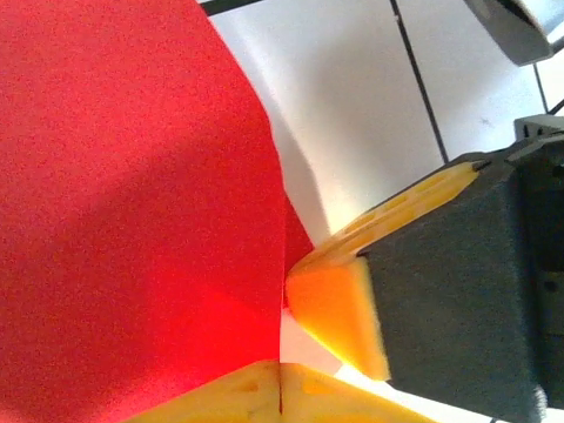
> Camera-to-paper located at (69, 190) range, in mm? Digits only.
107
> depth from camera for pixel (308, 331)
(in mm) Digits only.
137
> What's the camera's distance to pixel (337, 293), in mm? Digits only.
118
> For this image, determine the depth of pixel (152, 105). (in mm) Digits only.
120
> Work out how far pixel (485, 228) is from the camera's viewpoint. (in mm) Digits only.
99
